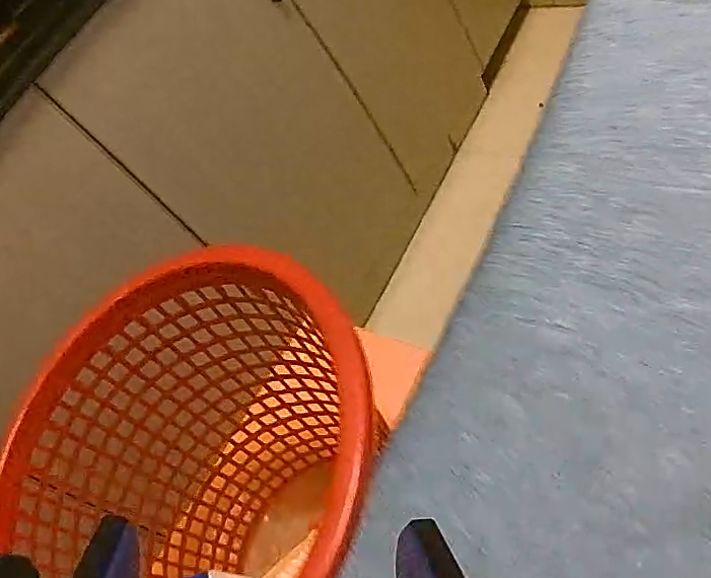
How far is pixel (160,174) from where the picture was taken (cm)?
77.0 cm
Which object, pixel (576,235) or pixel (81,284), has more distance to the camera?
Pixel (81,284)
Estimate depth: pixel (394,89). In cm, please.
112.3 cm
